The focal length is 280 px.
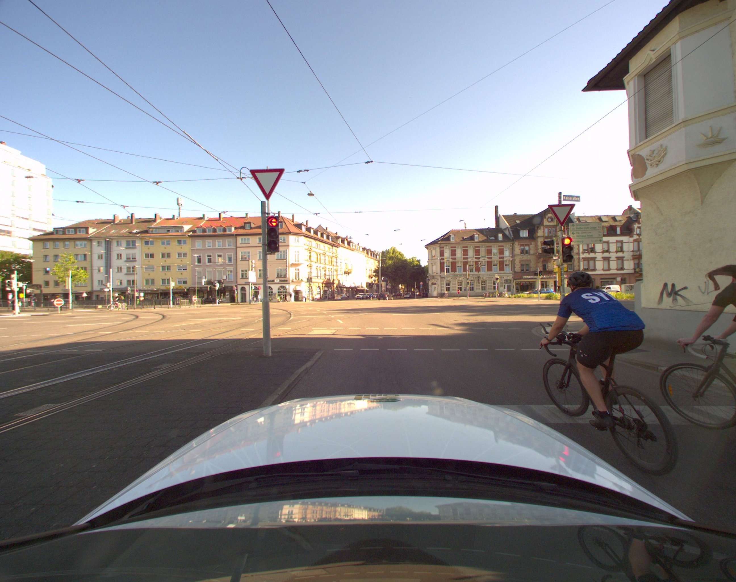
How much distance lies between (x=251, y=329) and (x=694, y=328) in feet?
37.1

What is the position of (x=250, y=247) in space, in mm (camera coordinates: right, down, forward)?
(-26059, -8737, 58229)

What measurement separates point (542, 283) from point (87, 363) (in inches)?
2564

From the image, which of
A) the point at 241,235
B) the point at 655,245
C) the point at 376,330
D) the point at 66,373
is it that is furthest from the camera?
the point at 241,235

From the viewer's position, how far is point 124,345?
788 centimetres

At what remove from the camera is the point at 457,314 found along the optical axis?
1639 centimetres

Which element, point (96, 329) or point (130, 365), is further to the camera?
point (96, 329)

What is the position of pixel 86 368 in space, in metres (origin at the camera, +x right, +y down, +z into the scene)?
(-5.60, 1.52, 5.39)

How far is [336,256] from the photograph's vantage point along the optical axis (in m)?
75.8

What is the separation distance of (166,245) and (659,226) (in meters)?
73.1

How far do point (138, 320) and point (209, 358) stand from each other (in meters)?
14.4

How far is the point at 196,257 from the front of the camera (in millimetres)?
58654

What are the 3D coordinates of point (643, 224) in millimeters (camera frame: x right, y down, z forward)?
(7340, -1743, 7490)

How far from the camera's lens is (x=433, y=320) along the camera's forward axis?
42.9 ft

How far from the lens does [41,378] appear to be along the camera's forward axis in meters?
4.83

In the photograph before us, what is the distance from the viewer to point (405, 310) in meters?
19.3

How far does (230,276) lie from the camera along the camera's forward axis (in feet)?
193

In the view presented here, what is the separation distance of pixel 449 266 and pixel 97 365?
5662cm

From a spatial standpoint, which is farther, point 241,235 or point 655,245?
point 241,235

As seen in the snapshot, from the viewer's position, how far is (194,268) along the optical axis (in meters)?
58.3

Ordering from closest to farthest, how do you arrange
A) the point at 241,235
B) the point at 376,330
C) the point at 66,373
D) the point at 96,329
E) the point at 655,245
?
the point at 66,373
the point at 655,245
the point at 376,330
the point at 96,329
the point at 241,235

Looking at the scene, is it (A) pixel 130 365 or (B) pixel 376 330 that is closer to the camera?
(A) pixel 130 365

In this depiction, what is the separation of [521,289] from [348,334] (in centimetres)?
6311
